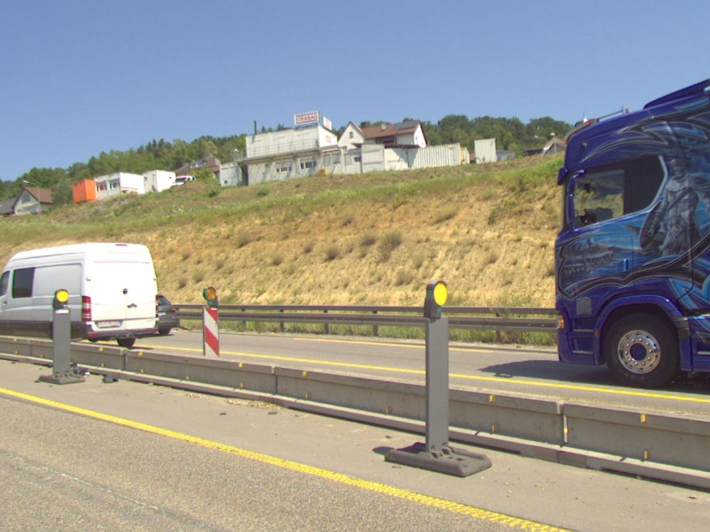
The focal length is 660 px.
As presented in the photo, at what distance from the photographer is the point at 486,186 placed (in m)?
29.0

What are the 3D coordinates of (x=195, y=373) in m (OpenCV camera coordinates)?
(-2.32, 1.53, 9.65)

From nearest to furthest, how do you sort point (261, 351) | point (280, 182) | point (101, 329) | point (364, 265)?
point (101, 329)
point (261, 351)
point (364, 265)
point (280, 182)

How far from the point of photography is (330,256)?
2938 cm

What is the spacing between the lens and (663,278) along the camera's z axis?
353 inches

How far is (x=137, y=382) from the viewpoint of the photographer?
1060cm

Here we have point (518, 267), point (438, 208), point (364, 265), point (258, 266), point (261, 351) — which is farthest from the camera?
point (258, 266)

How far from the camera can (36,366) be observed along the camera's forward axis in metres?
13.3

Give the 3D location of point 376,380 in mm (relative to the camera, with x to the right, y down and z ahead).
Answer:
(341, 1778, 10501)

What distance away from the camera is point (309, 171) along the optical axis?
74.2 metres

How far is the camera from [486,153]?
6996 cm

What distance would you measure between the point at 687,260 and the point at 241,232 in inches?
1218

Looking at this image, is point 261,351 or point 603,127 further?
point 261,351

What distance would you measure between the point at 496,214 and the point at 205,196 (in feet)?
163

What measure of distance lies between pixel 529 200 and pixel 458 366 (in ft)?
49.7

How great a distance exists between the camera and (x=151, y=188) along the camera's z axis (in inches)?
3142

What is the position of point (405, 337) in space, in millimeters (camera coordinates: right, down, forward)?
(1378, 1907, 18146)

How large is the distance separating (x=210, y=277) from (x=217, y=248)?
3765mm

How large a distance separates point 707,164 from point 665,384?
2900 mm

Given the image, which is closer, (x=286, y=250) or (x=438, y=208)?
(x=438, y=208)

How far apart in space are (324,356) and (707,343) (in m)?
7.87

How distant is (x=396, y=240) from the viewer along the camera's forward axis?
1090 inches

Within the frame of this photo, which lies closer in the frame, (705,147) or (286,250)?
(705,147)
